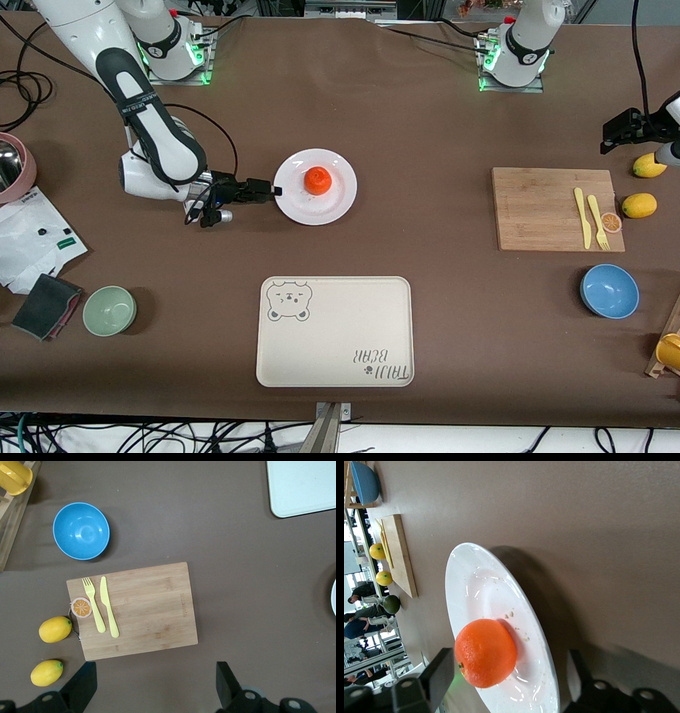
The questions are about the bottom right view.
Up or down in my own frame, to aim at the plate located at 475,584?
[A] up
[B] down
-> A
In this image, is the orange located at 486,652 less than 3.4 cm from the tips of the fingers?
[A] Yes
[B] No
-> B
Ignoring left-right and up-down, how far ahead of the fingers along the gripper's axis is the plate located at 475,584?
[A] 9.3 cm
[B] 18.6 cm
[C] 6.5 cm
[D] 13.1 cm
-> D
